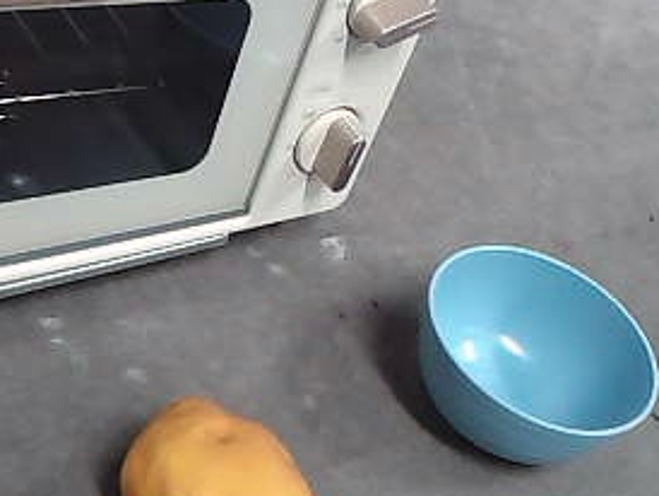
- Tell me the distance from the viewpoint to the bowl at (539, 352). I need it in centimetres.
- 56.5 cm from the camera.
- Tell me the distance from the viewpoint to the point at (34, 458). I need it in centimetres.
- 43.9 cm from the camera.
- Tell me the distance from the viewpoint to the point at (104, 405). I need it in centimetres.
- 47.0 cm from the camera.
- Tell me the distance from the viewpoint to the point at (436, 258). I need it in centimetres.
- 62.3 cm from the camera.
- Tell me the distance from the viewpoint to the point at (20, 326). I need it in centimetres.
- 48.9 cm from the camera.
